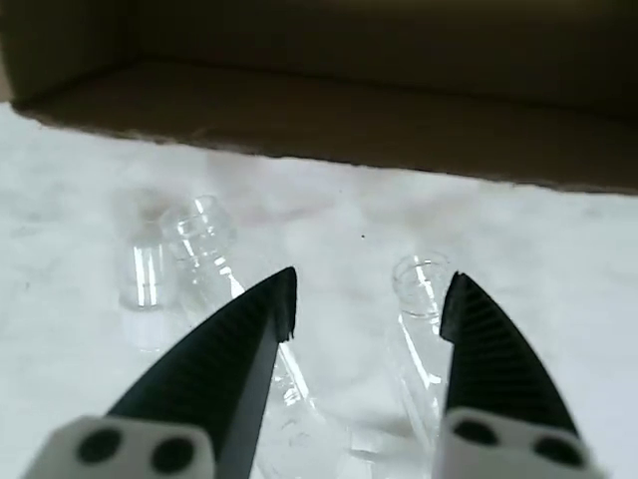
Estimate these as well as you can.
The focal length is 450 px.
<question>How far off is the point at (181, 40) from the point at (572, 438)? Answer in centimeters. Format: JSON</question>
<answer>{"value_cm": 12.9}</answer>
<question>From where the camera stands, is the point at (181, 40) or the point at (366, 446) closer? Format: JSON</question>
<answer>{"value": "point at (181, 40)"}</answer>
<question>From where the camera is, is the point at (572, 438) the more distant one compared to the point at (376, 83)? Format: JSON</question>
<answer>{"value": false}</answer>
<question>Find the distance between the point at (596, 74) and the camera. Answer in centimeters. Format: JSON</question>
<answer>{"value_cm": 12.6}</answer>
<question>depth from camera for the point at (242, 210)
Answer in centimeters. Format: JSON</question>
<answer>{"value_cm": 14.7}</answer>
